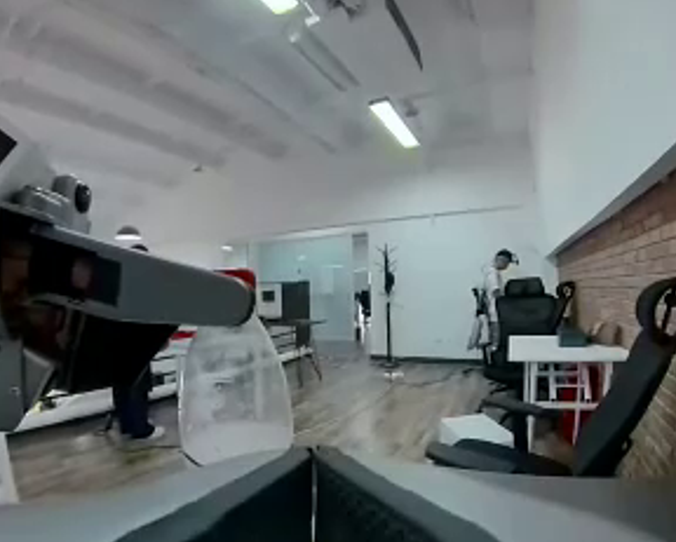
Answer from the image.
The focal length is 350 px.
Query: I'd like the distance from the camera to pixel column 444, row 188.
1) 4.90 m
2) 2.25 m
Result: 1
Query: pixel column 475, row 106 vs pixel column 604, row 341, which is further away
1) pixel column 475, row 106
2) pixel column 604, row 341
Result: 1
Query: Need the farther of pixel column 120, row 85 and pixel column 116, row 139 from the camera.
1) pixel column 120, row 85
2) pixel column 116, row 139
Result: 2
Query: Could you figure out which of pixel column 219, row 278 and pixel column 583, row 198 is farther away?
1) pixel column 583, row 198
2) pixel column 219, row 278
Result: 1
